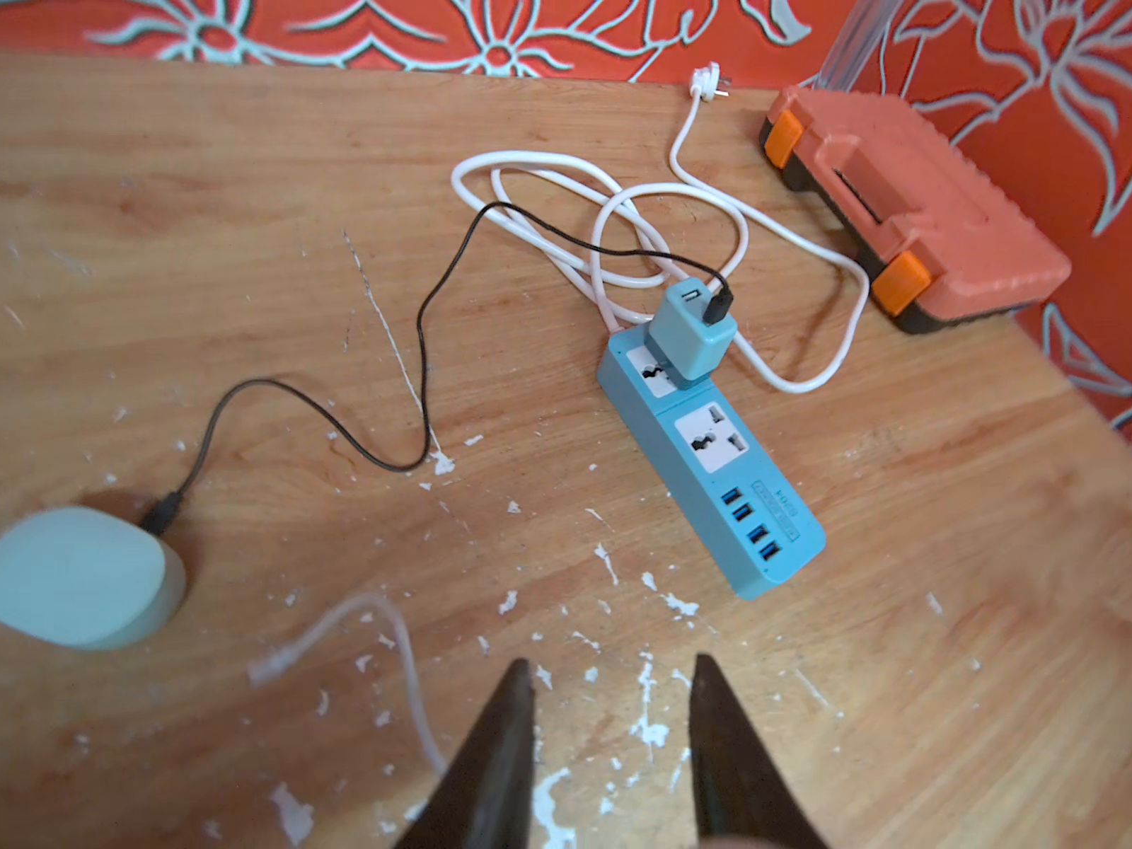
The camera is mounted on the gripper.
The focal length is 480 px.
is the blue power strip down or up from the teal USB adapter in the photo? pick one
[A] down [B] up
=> [A] down
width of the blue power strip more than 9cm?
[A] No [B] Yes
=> [A] No
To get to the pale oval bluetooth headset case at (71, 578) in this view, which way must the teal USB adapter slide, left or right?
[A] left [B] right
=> [A] left
